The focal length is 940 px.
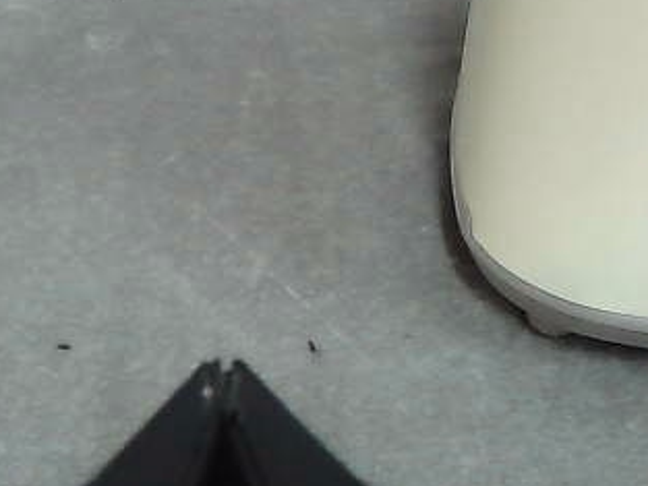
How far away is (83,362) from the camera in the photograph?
0.264 m

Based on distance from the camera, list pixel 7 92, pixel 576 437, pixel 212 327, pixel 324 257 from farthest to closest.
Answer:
1. pixel 7 92
2. pixel 324 257
3. pixel 212 327
4. pixel 576 437

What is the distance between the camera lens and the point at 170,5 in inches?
17.33

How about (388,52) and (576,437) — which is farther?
(388,52)

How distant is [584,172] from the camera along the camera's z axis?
0.233m

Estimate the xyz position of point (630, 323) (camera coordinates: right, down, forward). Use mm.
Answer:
(79, 21, 256)

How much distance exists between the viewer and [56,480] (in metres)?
0.235

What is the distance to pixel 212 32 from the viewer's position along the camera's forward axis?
0.420 metres

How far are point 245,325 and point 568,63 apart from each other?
118mm

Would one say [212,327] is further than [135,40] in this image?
No

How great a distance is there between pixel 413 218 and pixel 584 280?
3.18 inches

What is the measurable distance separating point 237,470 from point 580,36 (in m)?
0.146

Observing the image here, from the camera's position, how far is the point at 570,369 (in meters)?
0.270

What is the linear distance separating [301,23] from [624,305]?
228mm

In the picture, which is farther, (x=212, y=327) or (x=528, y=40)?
(x=212, y=327)

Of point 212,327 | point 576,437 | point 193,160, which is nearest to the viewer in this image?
point 576,437

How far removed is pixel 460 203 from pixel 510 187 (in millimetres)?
35

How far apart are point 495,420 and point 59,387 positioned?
118mm

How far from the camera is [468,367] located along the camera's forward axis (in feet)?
0.883

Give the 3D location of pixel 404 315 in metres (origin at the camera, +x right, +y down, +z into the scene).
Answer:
(0.024, 0.021, 0.284)

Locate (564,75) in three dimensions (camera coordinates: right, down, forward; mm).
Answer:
(55, -39, 223)

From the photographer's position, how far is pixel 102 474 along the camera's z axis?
9.5cm

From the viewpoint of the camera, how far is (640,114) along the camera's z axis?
217 mm
